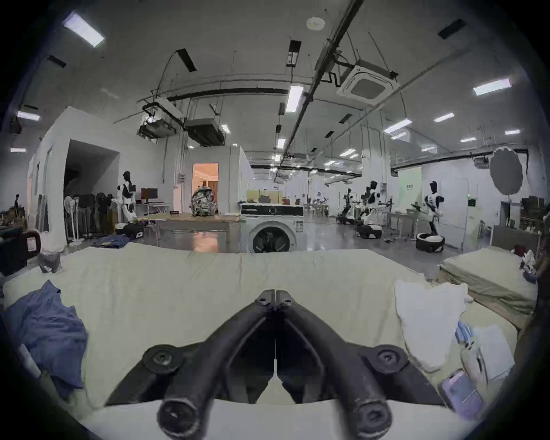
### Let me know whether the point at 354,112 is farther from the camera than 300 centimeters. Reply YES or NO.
YES.

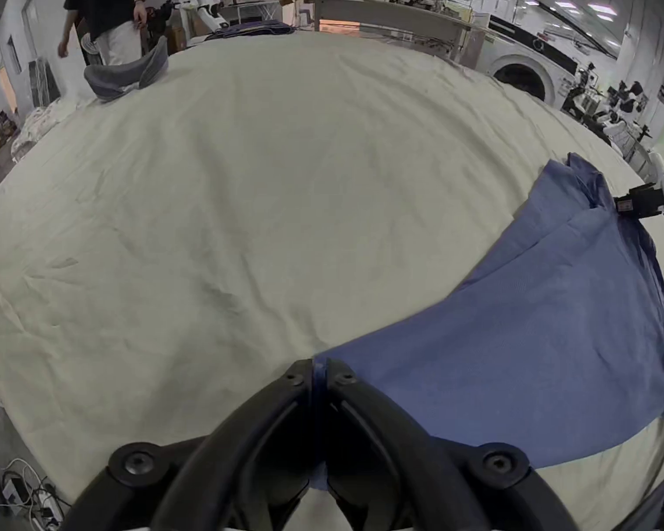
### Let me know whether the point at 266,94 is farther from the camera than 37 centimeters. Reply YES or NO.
NO.

